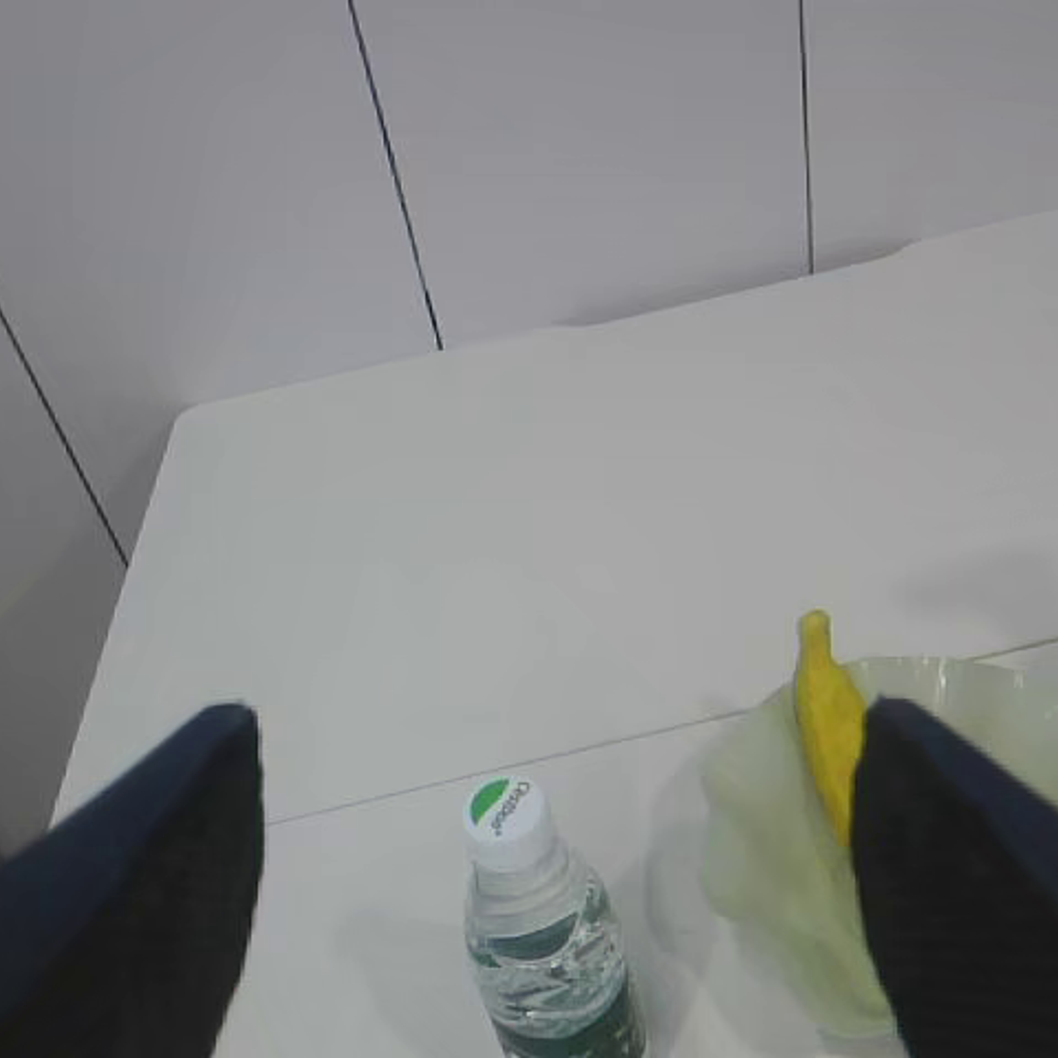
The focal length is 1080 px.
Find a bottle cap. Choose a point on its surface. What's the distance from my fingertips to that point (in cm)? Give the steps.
Where the fingertips would meet: pixel (555, 779), depth ≈ 12.0 cm
Bottle cap: pixel (512, 836), depth ≈ 37.9 cm
Forward = object depth - fingertip depth = 37.9 - 12.0 = 25.9 cm
Right of the fingertips ≈ -1.0 cm
Down from the fingertips ≈ 8.8 cm
Straight-line distance = √(forward² + right² + down²) = √(25.9² + (-1.0)² + 8.8²) = 27.4 cm
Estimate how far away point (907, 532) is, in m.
0.762
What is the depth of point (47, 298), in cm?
104.5
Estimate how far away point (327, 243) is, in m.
1.050
